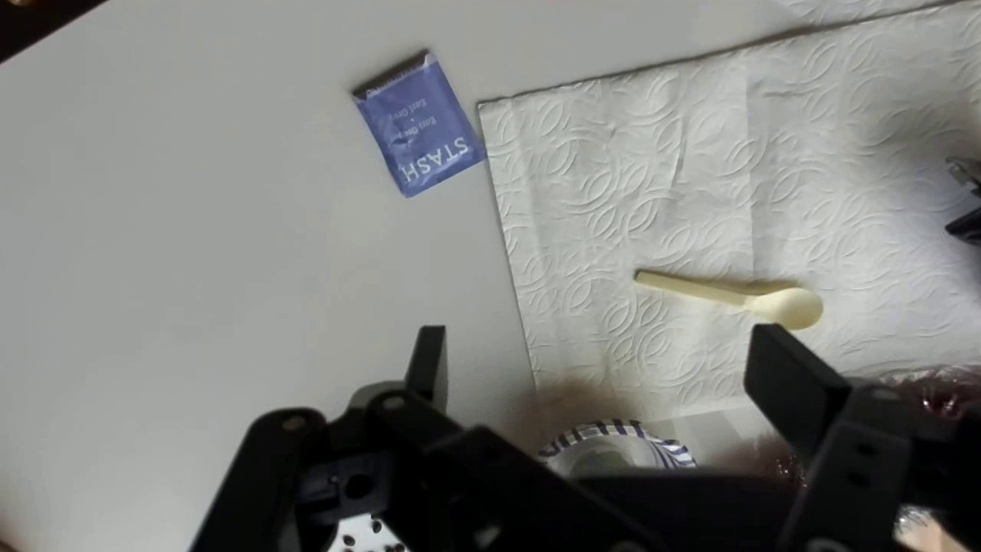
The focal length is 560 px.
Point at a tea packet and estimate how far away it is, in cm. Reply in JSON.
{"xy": [421, 127], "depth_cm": 37.2}
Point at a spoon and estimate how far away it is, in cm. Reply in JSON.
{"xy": [736, 297], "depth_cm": 41.6}
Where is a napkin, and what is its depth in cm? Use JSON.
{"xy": [651, 175], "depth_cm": 39.1}
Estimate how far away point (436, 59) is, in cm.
35.9
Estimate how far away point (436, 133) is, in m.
0.374
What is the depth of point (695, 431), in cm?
46.9
